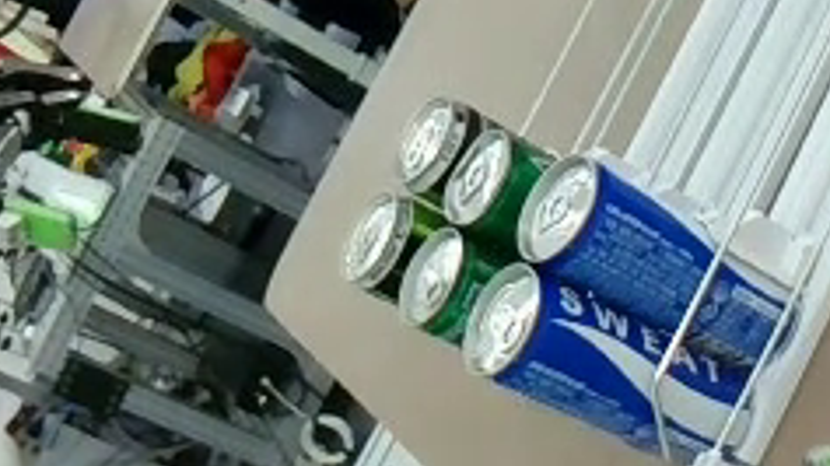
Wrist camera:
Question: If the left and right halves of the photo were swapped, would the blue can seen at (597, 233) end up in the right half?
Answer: no

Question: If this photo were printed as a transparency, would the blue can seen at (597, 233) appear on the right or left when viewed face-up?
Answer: right

